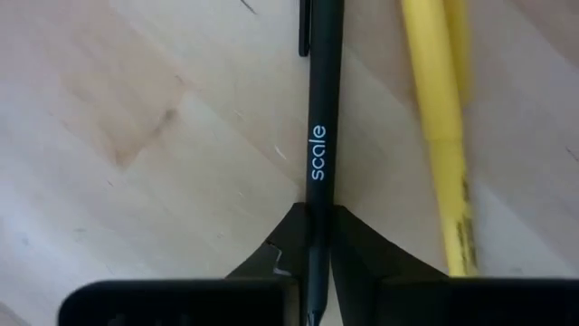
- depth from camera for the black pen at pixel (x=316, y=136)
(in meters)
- 0.097 meters.
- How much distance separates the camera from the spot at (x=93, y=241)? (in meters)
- 0.119 meters.
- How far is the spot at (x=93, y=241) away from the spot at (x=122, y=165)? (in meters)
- 0.036 meters.
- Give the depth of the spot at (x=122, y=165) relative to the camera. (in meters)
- 0.111 meters.
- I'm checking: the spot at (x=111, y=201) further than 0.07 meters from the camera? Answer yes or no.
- Yes.
